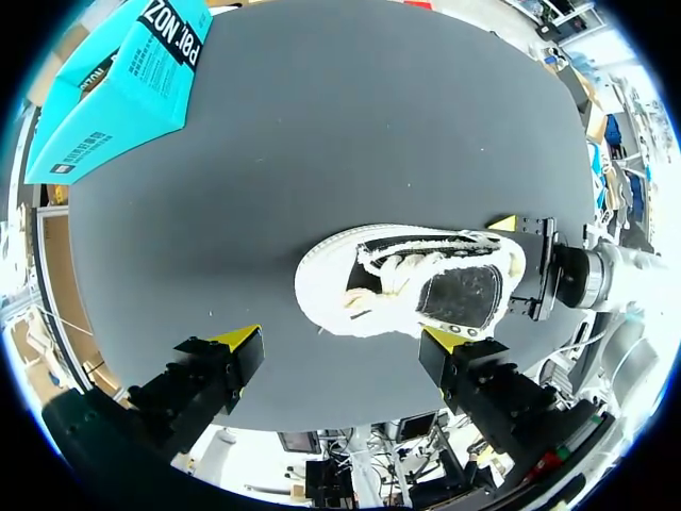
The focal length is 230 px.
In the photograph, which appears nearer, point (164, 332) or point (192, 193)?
point (192, 193)

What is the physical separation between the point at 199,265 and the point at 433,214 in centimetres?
27.3

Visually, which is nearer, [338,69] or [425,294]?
[425,294]

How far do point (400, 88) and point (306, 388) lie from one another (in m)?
0.40

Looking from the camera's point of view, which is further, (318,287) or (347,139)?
(347,139)

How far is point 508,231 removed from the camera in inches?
9.85

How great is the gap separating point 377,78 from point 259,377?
0.40 m

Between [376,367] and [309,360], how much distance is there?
0.284ft

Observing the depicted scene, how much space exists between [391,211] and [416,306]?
111 mm

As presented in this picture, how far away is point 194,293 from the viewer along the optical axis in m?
0.23

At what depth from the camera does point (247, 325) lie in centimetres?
23.6

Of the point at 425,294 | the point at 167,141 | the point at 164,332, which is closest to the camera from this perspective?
the point at 425,294

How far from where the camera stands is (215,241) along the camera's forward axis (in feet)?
0.72

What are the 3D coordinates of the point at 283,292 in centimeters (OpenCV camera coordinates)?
(-6.4, 4.6, 23.4)

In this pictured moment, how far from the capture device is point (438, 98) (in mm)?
215

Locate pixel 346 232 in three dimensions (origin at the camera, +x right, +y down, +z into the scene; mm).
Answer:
(3, -17, 220)

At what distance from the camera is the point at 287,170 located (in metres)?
0.22

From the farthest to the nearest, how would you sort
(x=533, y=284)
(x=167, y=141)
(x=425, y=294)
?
(x=533, y=284)
(x=167, y=141)
(x=425, y=294)

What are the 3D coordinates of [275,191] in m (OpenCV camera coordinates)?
(-0.069, -0.060, 0.218)

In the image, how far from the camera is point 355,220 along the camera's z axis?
230 millimetres

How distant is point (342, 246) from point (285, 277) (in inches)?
2.99

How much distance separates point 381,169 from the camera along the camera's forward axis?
8.82 inches

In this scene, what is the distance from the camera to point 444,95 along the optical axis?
0.21m
